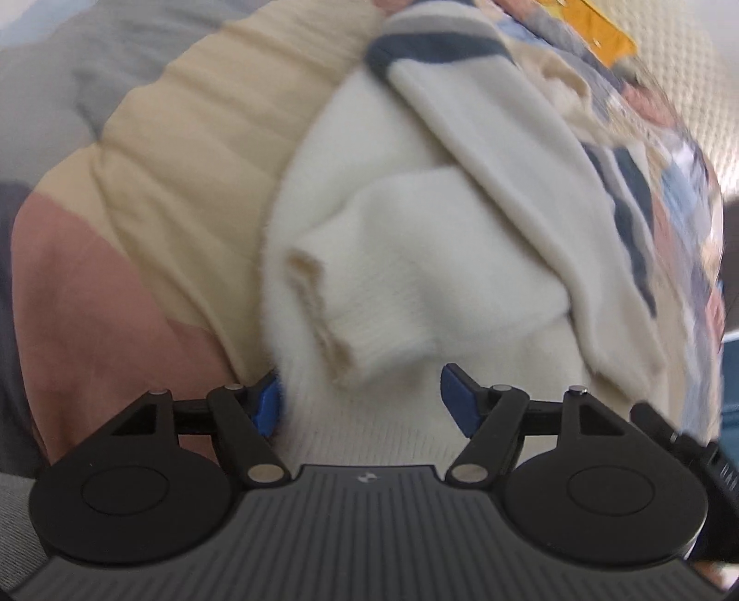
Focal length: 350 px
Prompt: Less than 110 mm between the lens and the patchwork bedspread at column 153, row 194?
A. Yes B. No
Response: B.

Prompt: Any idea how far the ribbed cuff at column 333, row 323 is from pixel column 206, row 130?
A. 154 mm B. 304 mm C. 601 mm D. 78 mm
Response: A.

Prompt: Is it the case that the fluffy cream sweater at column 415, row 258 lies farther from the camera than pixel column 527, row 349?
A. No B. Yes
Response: A.

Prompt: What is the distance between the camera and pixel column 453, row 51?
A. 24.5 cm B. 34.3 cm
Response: A.

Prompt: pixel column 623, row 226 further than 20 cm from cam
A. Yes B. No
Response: A.

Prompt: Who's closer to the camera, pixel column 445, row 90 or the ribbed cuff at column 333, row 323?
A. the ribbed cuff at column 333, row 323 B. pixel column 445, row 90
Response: A.

